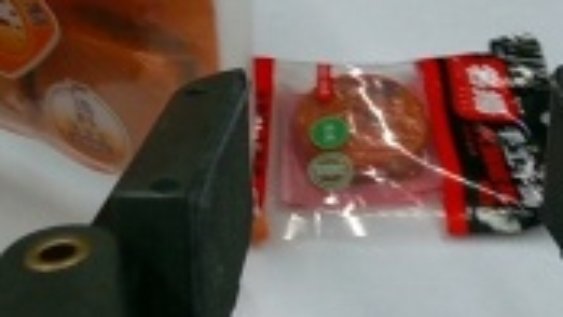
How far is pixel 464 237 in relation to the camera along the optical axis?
29.5 cm

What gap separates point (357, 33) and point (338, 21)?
0.054 ft

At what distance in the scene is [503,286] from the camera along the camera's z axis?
0.278 meters

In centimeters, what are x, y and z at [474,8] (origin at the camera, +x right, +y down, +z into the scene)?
(11.6, -9.0, 41.0)

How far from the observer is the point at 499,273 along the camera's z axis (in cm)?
28.2

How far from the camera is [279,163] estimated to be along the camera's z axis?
31.1 centimetres

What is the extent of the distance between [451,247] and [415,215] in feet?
0.066

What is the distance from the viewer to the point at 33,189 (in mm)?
326

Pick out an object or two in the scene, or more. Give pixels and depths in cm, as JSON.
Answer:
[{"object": "small red packet", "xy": [393, 137], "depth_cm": 31.3}]

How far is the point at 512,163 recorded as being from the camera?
31.0 cm

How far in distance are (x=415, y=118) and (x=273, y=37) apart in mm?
111

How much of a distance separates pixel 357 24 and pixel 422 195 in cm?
14.0

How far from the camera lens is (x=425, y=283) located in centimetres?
28.2

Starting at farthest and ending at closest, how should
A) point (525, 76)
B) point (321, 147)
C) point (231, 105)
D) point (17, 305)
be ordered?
point (525, 76)
point (321, 147)
point (231, 105)
point (17, 305)

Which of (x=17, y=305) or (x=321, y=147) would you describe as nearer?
(x=17, y=305)

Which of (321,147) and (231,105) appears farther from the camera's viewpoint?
(321,147)

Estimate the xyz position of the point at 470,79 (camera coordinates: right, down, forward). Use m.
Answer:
(0.095, -0.039, 0.344)

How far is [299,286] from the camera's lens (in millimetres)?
283
